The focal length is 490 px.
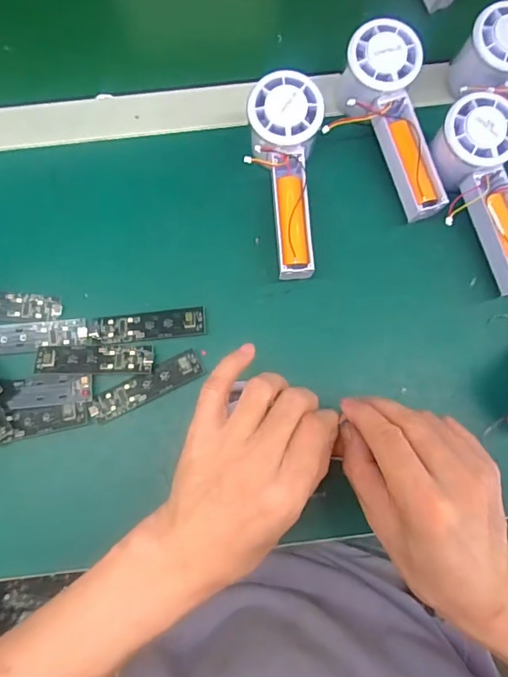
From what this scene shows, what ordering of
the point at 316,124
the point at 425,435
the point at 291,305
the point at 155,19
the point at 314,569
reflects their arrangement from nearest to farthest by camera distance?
the point at 425,435 → the point at 316,124 → the point at 291,305 → the point at 314,569 → the point at 155,19

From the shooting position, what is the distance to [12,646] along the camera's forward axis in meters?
0.278

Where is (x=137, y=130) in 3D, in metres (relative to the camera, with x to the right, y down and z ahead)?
(-0.102, -0.183, 0.434)

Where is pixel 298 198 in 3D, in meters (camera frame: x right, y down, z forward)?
(0.035, -0.110, 0.388)

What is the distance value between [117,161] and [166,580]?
326mm

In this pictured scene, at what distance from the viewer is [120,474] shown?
381mm

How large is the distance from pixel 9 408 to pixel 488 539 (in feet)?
1.119

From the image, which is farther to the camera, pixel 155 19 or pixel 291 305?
pixel 155 19

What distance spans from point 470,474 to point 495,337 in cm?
16.1

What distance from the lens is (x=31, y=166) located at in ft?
1.408

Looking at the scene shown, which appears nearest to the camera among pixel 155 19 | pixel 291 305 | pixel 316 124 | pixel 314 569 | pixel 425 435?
pixel 425 435

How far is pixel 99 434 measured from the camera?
1.249ft

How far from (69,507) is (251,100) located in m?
0.339

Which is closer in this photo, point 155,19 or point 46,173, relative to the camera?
point 46,173

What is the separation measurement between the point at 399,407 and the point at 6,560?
312 millimetres

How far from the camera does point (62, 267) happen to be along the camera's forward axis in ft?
1.343

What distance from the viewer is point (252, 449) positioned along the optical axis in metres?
0.275

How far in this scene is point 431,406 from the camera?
38.5cm

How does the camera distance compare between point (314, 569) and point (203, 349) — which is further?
point (314, 569)

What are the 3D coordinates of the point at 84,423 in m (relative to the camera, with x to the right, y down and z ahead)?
(-0.131, 0.065, 0.380)

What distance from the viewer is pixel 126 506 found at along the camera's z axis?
0.378 m

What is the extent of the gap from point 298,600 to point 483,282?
0.316 m

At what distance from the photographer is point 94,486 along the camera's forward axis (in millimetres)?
378
